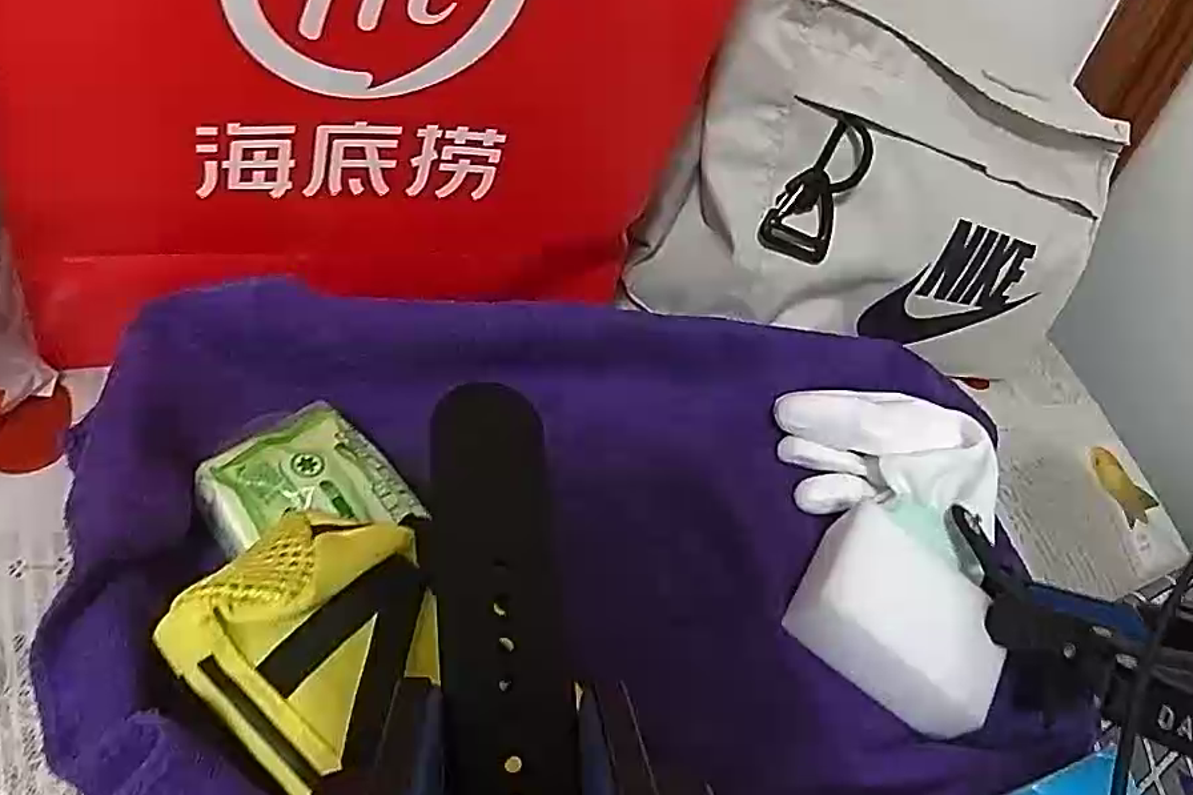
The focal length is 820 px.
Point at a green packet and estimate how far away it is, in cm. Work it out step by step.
Location: (317, 465)
Edge pixels: (216, 534), (379, 453)
Size in the image = √((379 − 216)² + (534 − 453)²) = 182 px
Physical size ≈ 5.5 cm
Depth = focal length × physical size ÷ size in the image = 820 × 5.5 ÷ 182 = 24.8 cm
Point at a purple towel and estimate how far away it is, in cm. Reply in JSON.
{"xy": [687, 542], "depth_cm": 29.4}
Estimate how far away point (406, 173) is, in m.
0.24
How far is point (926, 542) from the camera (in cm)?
27.1
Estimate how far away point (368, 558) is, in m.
0.20
